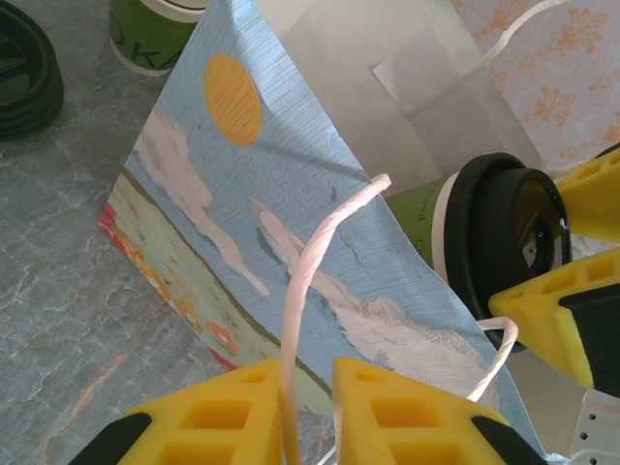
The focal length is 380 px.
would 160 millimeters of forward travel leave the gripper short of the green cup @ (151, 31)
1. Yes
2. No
1.
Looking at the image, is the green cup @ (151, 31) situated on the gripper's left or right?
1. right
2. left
2.
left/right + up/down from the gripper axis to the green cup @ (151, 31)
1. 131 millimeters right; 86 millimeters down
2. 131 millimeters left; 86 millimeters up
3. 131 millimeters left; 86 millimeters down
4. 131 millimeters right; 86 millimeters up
2.
